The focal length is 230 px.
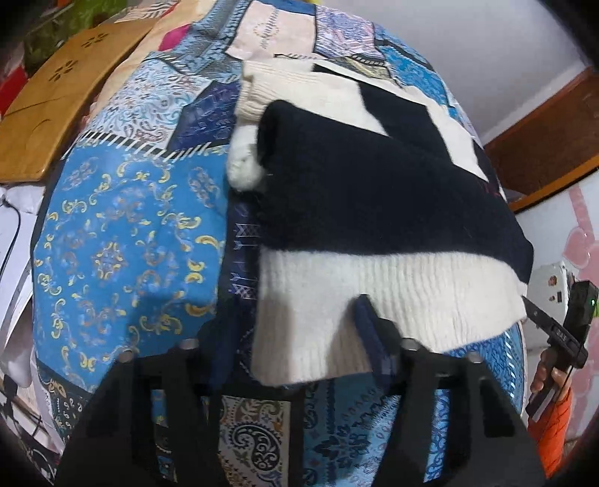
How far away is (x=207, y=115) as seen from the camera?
192mm

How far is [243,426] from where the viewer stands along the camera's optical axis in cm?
9.0

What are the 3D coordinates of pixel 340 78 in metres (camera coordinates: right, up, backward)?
(0.039, 0.158, -0.180)

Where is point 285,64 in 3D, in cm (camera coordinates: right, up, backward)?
(-1.4, 16.9, -17.3)

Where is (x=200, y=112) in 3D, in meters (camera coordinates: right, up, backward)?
(-0.101, 0.131, -0.190)

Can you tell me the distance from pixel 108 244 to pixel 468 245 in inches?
10.33

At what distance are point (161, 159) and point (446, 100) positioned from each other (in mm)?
656

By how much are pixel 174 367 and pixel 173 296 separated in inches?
2.67

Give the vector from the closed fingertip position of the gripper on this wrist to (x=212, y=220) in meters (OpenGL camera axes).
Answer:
(-0.057, 0.049, -0.012)

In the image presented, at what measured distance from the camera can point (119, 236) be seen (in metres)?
0.13

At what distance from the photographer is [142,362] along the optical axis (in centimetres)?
6.1

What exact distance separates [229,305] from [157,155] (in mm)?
157

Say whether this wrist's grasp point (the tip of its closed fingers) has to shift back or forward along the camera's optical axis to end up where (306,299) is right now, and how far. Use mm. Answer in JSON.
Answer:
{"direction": "back", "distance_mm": 24}

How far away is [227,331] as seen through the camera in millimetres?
84

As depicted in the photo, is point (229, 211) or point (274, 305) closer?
point (274, 305)

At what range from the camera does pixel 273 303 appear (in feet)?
0.35

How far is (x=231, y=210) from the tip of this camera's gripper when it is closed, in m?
0.07

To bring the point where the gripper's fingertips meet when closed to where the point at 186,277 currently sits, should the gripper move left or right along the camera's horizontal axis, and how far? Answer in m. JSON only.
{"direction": "left", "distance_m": 0.067}

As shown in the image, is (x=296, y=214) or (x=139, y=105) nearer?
(x=296, y=214)

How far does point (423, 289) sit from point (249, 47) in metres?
0.44

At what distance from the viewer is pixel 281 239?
0.11m

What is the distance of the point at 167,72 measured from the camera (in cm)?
18.7

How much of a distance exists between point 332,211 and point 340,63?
1.300 feet

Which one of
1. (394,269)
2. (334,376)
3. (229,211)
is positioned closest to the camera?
(334,376)

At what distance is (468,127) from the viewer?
1.679ft

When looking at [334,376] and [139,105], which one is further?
[139,105]

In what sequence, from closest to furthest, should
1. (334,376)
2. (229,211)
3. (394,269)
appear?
(334,376) < (394,269) < (229,211)
